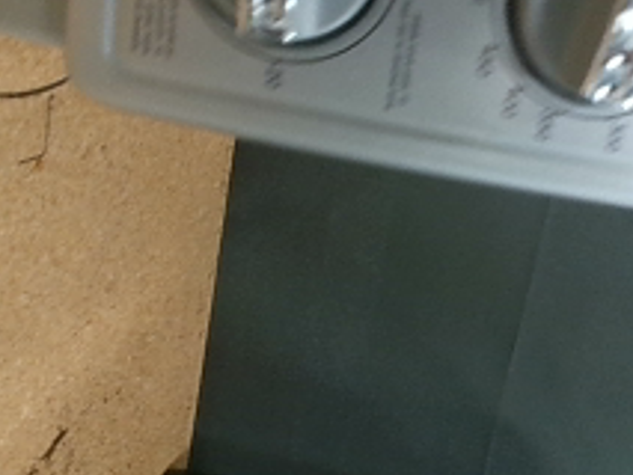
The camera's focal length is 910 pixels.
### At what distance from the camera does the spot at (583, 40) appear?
approximately 0.162 m

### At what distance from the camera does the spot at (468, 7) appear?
approximately 0.174 m

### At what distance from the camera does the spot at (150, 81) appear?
approximately 0.187 m

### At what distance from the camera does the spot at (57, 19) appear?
approximately 0.200 m

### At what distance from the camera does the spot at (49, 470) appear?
approximately 0.406 m

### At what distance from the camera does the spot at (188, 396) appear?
approximately 0.590 m

